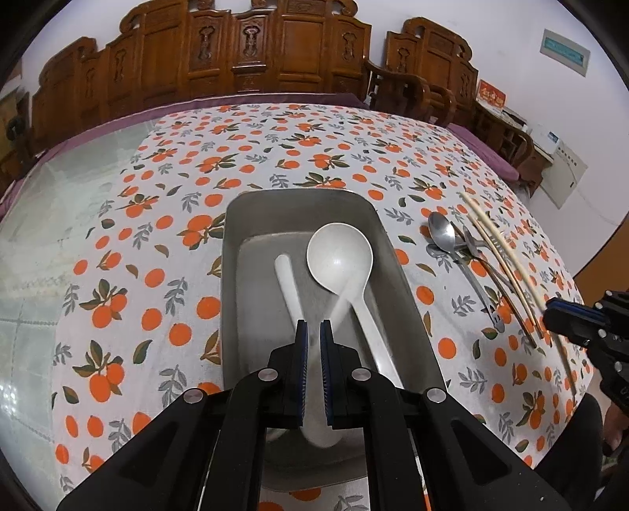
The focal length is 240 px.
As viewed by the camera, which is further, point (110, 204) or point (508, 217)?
point (508, 217)

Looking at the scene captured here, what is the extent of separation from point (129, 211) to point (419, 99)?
85.1 centimetres

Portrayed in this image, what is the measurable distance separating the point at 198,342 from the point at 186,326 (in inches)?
0.68

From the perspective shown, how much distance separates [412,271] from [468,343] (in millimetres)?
95

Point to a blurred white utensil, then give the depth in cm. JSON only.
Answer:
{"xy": [340, 305], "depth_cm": 19.2}

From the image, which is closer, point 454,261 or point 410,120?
point 454,261

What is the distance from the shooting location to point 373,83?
2.921ft

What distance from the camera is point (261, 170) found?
11.98 inches

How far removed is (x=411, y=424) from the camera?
0.065 metres

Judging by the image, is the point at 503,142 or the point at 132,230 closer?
the point at 132,230

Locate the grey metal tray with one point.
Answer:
[236,299]

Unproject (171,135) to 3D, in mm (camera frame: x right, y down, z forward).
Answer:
(-279, -259, 362)

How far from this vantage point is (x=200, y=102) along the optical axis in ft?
2.623

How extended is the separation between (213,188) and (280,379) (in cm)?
26.1

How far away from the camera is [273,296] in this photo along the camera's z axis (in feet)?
0.638

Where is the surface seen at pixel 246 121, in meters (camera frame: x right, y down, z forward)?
(-0.137, -0.297, 0.412)

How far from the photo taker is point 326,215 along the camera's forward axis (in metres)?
0.223

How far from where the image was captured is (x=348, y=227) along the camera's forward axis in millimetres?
209

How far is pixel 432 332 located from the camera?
7.70 inches
